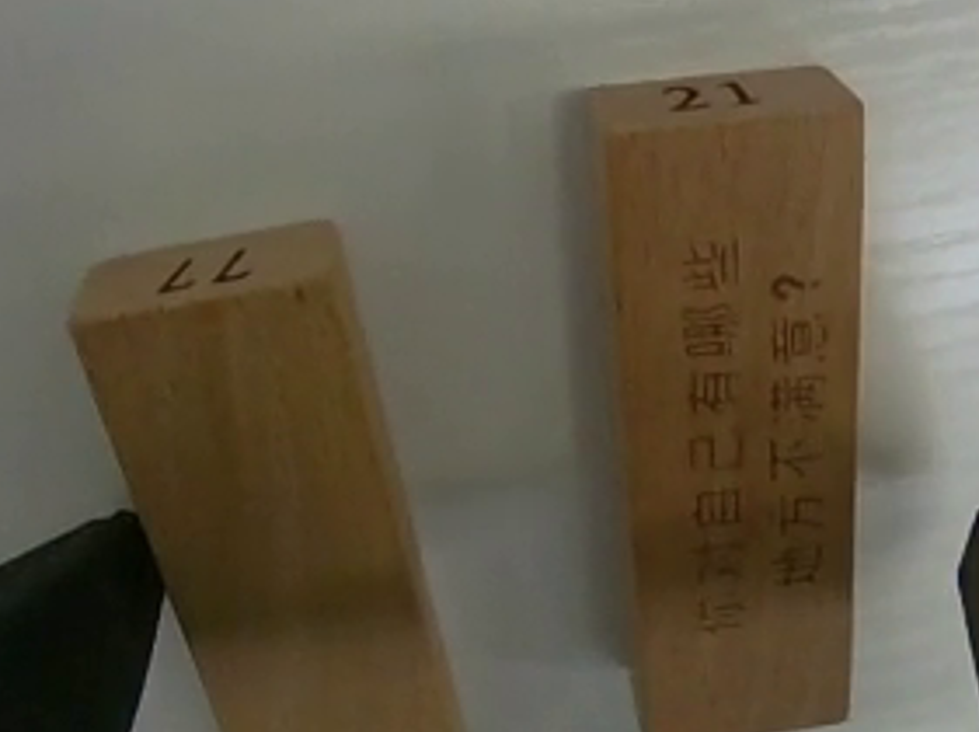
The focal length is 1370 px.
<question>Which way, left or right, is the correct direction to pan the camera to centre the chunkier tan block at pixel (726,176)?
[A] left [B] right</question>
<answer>B</answer>
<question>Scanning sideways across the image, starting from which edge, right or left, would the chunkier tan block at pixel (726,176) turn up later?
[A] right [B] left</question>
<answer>B</answer>
